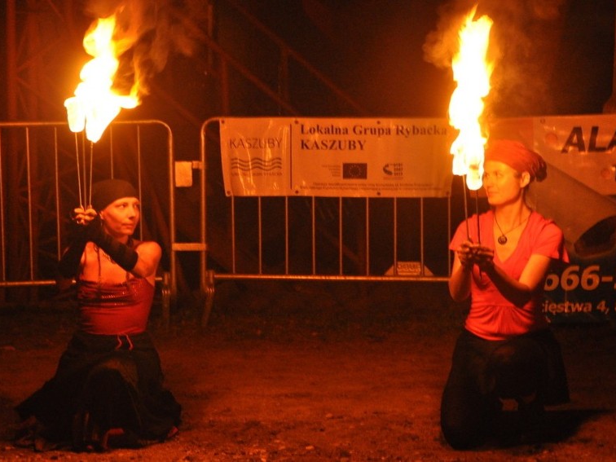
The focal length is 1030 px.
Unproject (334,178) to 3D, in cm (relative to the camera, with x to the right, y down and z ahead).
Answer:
(23, -46, 895)

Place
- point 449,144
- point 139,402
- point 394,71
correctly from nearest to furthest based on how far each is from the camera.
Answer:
point 139,402
point 449,144
point 394,71

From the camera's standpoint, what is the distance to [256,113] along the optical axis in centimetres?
1236

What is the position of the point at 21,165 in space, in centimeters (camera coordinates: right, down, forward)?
(-275, -63, 987)

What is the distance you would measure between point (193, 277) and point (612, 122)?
4.73 metres

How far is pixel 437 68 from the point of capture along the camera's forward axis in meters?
12.8

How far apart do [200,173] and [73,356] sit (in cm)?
373

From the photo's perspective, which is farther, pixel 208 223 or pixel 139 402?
pixel 208 223

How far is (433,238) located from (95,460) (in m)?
6.65

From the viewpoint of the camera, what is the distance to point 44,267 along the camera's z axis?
1057 centimetres

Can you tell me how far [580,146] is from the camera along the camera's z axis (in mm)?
8460

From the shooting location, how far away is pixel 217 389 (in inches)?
267

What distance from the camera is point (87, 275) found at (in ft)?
18.3

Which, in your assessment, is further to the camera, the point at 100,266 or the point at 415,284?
the point at 415,284

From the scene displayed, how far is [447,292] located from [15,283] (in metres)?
4.04

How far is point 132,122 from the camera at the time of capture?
8.98 metres

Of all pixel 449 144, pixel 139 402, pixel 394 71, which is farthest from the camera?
pixel 394 71

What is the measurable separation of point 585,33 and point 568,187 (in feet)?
17.8

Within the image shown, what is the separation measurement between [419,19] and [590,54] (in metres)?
2.28

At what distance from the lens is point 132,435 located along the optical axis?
5.40 metres

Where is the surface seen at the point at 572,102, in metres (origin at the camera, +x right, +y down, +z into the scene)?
(3.26, -1.58, 12.66)

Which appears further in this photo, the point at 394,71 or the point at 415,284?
the point at 394,71

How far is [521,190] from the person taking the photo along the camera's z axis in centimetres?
549
